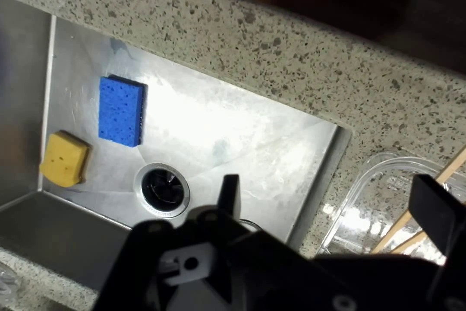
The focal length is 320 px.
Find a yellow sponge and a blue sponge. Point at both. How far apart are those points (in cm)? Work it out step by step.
Yellow sponge: pixel (65, 154), depth ≈ 61.2 cm
Blue sponge: pixel (121, 93), depth ≈ 55.1 cm
Offset across the image ≈ 17.3 cm
Depth offset = 61.2 − 55.1 = 6.1 cm
Distance = √(offset across the image² + depth offset²) = √(17.3² + 6.1²) = 18.3 cm
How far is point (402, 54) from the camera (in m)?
0.320
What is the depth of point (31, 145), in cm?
62.4
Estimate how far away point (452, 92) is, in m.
0.317
